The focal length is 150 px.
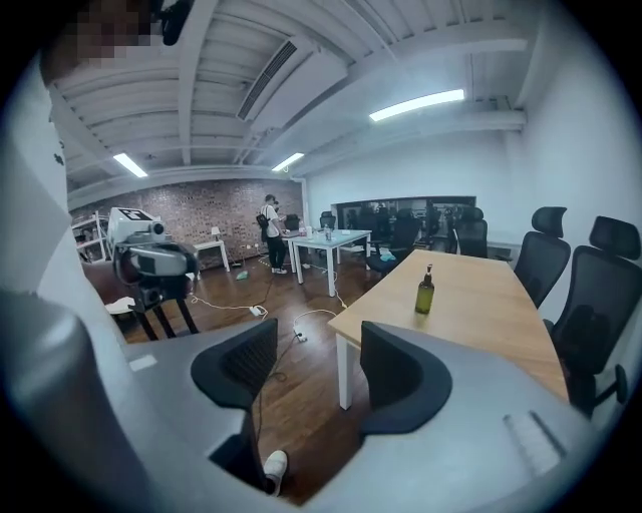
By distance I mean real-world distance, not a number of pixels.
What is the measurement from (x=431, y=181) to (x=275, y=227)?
2773mm

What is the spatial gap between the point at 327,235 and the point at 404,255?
0.887 metres

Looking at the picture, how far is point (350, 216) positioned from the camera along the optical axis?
11.811 feet

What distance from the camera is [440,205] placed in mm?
2081

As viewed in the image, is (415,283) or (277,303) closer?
(415,283)

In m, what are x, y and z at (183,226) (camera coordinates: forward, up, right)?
(2.581, 0.535, -2.992)

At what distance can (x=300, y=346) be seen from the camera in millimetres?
1120

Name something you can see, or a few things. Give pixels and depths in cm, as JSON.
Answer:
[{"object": "bottle", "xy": [425, 290], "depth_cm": 42.6}]

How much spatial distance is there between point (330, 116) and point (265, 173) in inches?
90.42

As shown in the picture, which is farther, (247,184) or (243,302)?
(247,184)

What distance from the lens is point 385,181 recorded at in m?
2.627

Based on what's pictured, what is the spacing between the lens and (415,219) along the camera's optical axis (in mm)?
1492

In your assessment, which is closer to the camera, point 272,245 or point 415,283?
point 415,283

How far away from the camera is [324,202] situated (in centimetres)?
392.7

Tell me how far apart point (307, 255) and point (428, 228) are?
2.585m

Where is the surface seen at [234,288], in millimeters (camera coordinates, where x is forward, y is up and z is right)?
(2219, -598, -1403)

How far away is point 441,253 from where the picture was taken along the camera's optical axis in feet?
3.171

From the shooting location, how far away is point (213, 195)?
2.917 metres
